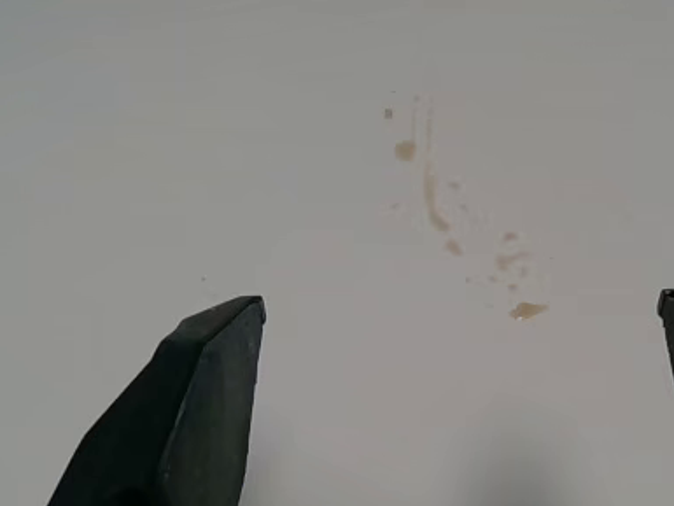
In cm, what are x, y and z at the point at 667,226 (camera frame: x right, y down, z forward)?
(14.0, -1.1, 28.0)

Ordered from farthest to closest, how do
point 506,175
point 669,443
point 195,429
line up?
point 506,175, point 669,443, point 195,429

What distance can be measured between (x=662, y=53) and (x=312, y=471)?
312 mm

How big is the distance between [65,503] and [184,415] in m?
0.019

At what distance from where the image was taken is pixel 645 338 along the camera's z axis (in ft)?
0.785

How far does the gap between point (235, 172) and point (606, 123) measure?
0.594ft

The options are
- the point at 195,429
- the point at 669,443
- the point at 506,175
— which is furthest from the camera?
the point at 506,175

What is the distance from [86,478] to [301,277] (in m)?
0.188

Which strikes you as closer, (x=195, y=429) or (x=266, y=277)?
(x=195, y=429)

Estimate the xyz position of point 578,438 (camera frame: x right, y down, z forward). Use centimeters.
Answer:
(7.7, 6.0, 21.2)

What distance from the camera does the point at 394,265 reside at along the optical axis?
0.270 meters

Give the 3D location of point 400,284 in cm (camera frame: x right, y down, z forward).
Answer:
(2.4, 1.2, 26.3)

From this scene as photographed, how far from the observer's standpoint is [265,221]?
29.0cm

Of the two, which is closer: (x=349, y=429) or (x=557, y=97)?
(x=349, y=429)

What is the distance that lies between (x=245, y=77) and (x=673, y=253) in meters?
0.227

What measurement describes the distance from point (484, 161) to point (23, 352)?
0.664 ft

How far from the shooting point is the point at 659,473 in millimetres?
202

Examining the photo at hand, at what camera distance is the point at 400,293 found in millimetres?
260

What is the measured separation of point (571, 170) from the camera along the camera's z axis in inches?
12.15

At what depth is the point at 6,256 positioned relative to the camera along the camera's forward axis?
0.280 metres

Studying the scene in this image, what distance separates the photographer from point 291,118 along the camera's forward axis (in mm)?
342

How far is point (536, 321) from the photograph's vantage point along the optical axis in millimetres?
248

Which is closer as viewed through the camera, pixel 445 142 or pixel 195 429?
pixel 195 429
